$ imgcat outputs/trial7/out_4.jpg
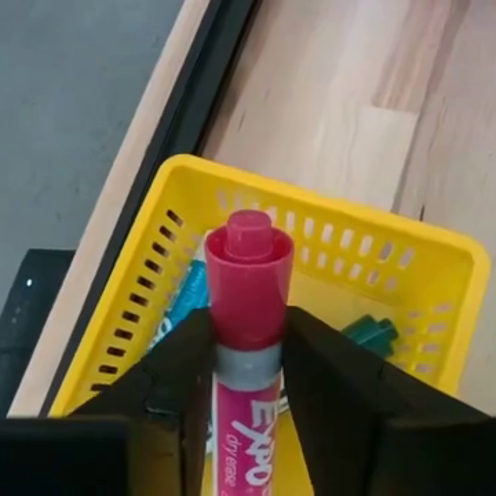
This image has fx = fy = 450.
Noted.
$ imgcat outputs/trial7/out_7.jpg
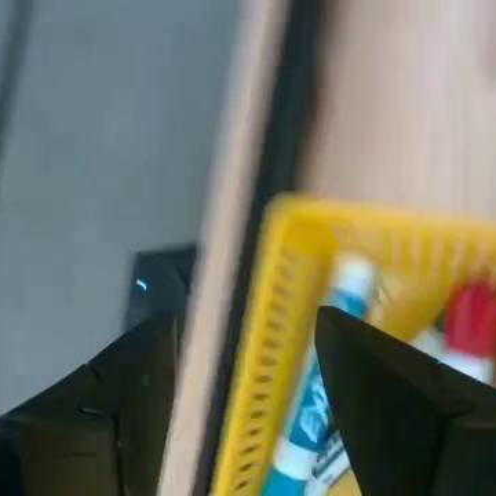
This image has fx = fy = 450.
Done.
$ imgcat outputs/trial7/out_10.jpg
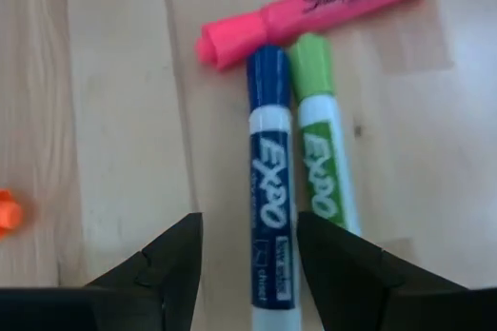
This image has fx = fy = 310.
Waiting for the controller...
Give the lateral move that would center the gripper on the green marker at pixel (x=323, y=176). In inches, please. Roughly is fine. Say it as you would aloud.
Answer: one inch to the right
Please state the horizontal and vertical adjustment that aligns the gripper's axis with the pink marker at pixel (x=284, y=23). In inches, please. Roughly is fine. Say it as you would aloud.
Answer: one inch to the right, three inches up
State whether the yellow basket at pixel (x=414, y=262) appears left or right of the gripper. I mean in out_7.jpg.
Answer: right
